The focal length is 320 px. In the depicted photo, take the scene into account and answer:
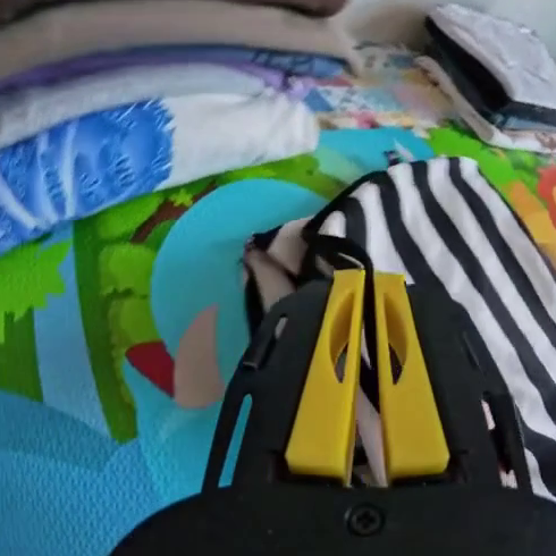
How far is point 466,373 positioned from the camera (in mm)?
69

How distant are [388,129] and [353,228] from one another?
0.259 m

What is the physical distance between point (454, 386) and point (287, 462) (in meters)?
0.044

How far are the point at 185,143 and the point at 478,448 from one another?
295 mm

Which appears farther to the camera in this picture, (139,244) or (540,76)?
(540,76)

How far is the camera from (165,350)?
24.8 cm

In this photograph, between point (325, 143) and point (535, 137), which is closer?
point (325, 143)

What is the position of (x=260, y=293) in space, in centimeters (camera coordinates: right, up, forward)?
(-1.5, -1.3, 27.7)

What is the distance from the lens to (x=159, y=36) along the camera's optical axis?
0.661 feet

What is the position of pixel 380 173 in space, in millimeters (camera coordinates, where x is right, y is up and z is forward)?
(116, 124, 348)

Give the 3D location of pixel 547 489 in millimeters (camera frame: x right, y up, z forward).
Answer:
(244, -219, 193)

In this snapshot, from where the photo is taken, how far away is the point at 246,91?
297mm

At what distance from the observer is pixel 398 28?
0.596 meters

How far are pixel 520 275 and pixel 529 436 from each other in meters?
0.206

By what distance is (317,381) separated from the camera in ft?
0.261

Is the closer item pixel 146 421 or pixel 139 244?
pixel 146 421

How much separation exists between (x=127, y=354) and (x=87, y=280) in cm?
7.6

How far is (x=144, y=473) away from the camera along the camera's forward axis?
0.200 m

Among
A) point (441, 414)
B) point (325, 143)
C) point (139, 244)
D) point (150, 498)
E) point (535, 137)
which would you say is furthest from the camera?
point (535, 137)

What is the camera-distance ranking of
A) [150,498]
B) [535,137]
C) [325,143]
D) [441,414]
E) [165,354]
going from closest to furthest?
[441,414], [150,498], [165,354], [325,143], [535,137]

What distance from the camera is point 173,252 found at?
289 millimetres

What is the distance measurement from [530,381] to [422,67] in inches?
28.47

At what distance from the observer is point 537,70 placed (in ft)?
1.472
